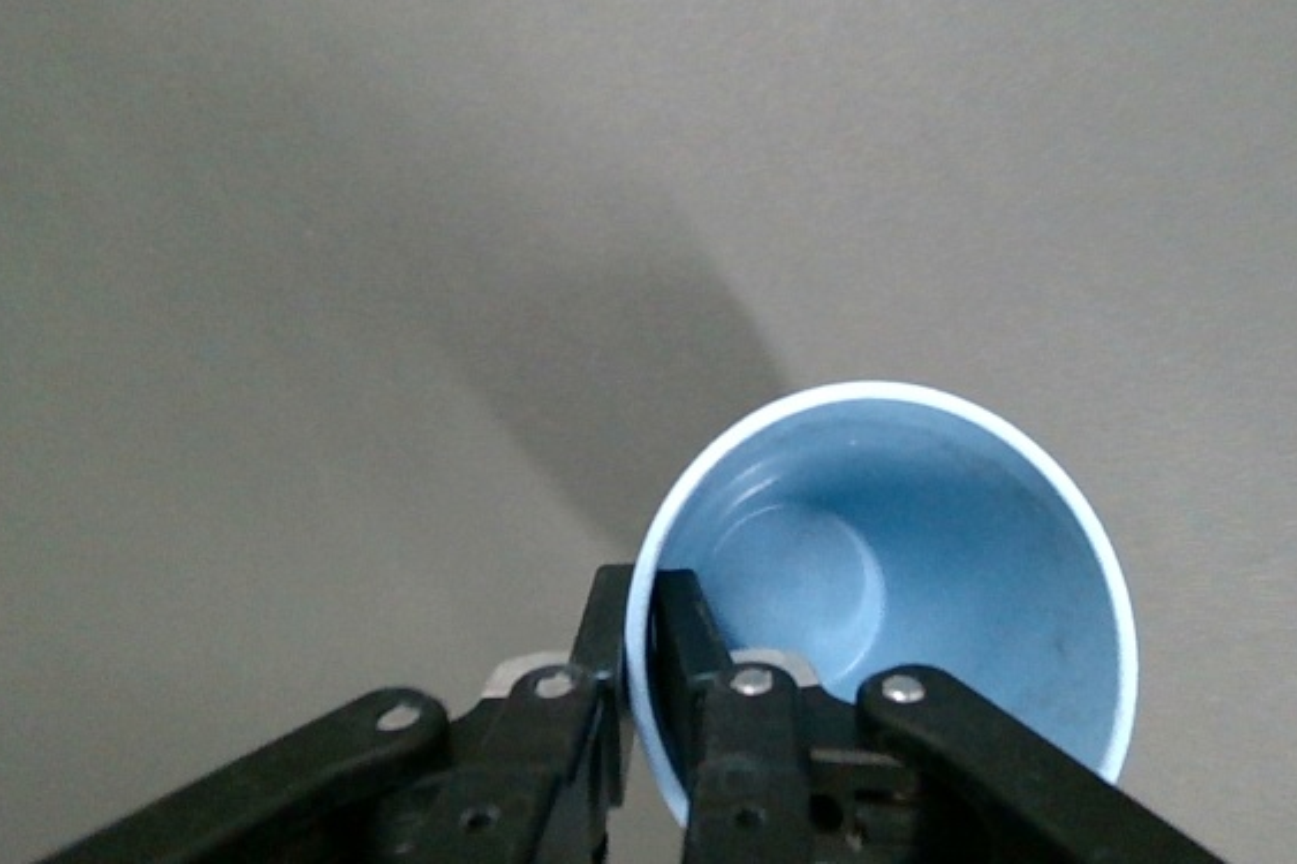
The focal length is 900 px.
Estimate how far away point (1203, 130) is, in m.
0.248
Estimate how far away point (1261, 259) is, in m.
0.247
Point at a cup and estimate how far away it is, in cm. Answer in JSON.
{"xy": [892, 577], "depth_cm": 21.9}
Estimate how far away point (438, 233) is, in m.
0.274
